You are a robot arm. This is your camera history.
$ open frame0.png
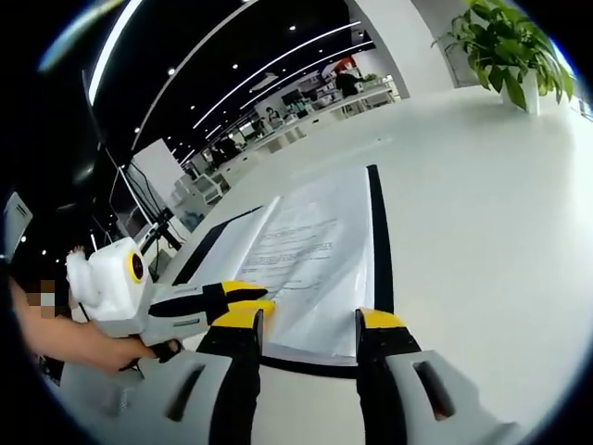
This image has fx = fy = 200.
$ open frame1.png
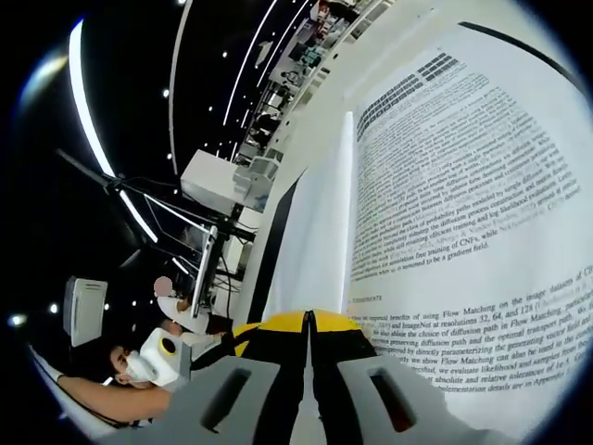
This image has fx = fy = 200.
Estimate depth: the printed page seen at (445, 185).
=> 7.2 cm
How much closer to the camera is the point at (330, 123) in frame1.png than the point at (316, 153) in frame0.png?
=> 26.1 cm
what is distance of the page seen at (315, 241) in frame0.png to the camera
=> 22.7 cm
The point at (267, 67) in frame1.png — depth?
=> 431.1 cm
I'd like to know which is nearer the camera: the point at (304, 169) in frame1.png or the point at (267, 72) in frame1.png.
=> the point at (304, 169) in frame1.png
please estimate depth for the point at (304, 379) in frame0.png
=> 11.5 cm
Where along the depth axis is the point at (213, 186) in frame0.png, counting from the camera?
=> 299.4 cm
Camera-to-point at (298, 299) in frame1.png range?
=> 16.8 cm
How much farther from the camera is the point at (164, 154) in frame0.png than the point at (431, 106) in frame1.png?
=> 350.5 cm
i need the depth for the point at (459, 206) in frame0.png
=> 15.8 cm
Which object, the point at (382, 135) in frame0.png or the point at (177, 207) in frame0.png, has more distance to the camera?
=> the point at (177, 207) in frame0.png
